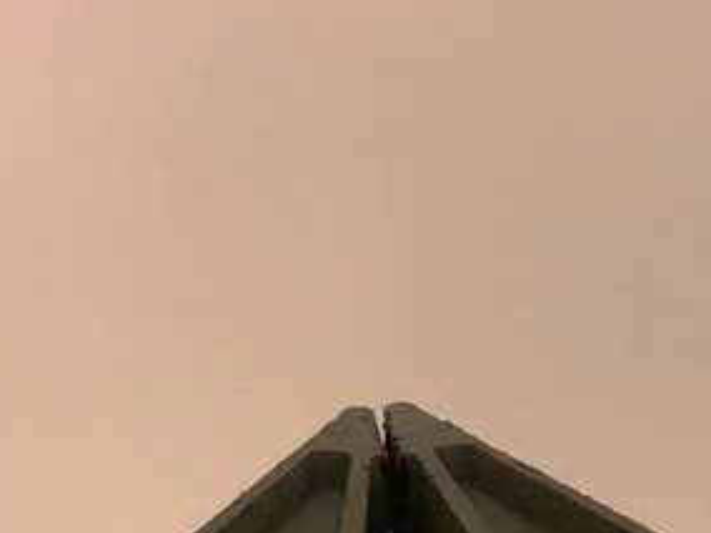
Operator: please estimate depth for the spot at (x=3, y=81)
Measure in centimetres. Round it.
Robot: Close to 57 cm.
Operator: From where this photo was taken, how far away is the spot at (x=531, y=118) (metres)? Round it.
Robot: Estimated at 0.57 m.
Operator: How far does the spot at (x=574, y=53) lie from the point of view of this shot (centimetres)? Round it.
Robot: 56 cm from the camera.
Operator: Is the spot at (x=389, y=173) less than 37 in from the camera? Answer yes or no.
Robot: yes
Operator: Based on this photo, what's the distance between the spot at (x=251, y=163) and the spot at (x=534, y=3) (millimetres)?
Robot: The distance is about 168 mm.
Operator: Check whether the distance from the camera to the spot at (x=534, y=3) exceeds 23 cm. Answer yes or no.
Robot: yes
